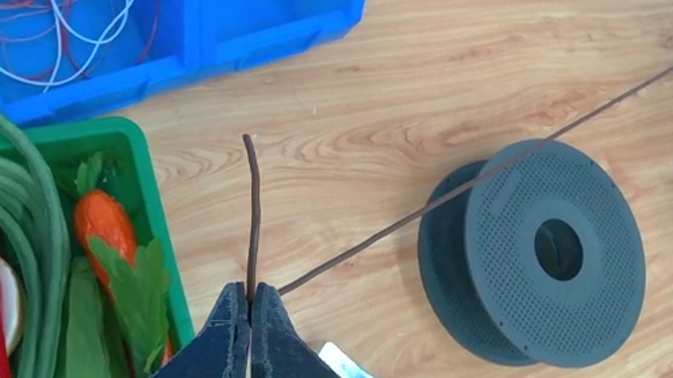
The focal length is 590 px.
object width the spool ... 20 centimetres
